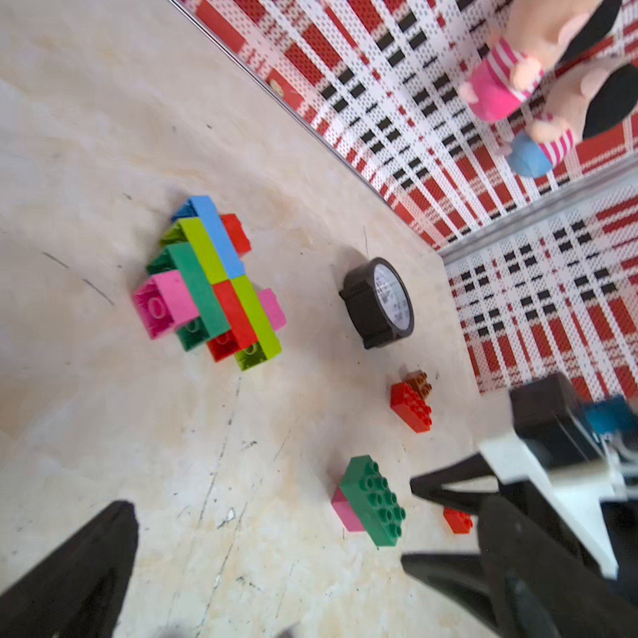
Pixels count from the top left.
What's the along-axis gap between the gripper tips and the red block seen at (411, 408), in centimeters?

28.4 centimeters

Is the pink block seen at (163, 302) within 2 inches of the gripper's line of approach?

no

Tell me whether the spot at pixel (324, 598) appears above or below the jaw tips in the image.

below

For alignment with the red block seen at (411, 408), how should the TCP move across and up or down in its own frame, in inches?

5.2 inches right, 8.2 inches down

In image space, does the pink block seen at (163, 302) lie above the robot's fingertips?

yes

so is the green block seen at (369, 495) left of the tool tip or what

no

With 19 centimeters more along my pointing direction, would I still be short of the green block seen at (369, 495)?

no

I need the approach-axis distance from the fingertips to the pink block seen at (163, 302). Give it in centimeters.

14.2 centimeters

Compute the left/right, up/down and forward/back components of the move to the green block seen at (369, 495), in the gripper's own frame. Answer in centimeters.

5.3 centimeters right, 16.9 centimeters down, 13.9 centimeters forward

